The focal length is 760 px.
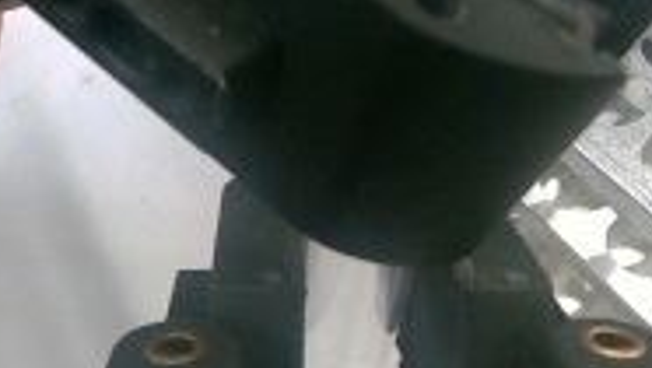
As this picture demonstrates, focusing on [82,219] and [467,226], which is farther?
[82,219]

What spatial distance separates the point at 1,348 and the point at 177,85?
20.4cm

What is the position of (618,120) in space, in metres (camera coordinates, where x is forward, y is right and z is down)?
(0.168, 0.063, -0.013)

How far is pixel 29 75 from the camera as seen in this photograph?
0.302 metres

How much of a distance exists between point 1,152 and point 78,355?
0.095 meters

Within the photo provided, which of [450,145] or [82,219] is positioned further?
[82,219]

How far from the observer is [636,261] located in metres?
0.164

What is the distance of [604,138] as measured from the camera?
166 millimetres

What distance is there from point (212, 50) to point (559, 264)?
0.161 meters

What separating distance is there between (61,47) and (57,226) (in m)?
0.092

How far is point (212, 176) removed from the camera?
0.862 ft

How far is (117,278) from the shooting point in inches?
9.36

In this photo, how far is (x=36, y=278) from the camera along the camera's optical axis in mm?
240

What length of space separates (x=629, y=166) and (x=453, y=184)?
126 mm

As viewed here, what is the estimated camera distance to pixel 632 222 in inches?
6.24

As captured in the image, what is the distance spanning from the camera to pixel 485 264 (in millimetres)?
93

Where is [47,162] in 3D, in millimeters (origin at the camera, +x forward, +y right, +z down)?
(272, -101, -7)

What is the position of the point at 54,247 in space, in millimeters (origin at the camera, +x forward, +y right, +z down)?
(247, -90, 21)

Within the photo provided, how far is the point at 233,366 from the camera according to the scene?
3.15 inches

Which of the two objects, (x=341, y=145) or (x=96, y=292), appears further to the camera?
(x=96, y=292)
